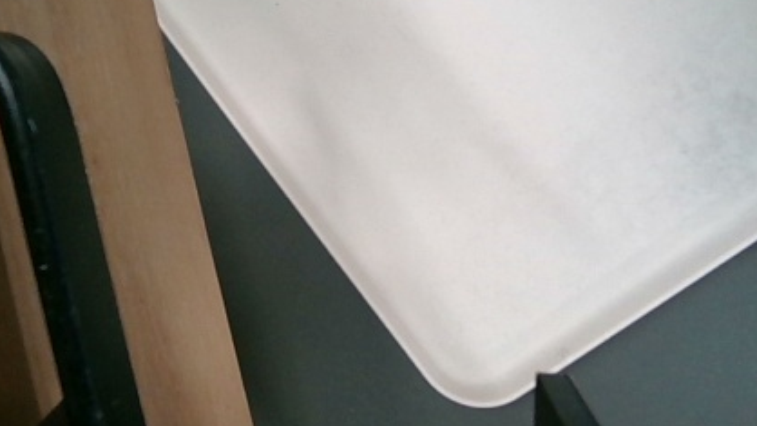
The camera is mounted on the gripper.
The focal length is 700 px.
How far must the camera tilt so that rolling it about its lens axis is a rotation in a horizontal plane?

19°.

